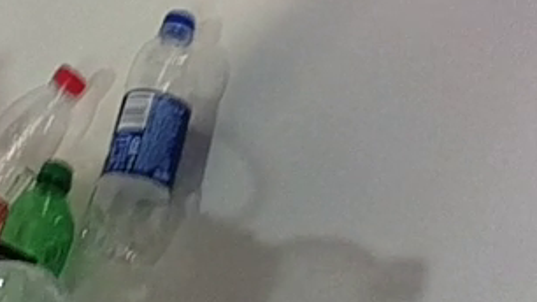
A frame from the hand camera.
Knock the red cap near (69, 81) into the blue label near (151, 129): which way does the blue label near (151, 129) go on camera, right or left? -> right
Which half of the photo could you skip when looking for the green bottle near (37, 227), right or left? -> right
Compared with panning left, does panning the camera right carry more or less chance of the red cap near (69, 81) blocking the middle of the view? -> less
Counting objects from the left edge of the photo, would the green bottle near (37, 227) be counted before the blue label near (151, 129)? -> yes
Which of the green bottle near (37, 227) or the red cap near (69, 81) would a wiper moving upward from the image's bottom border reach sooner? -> the green bottle
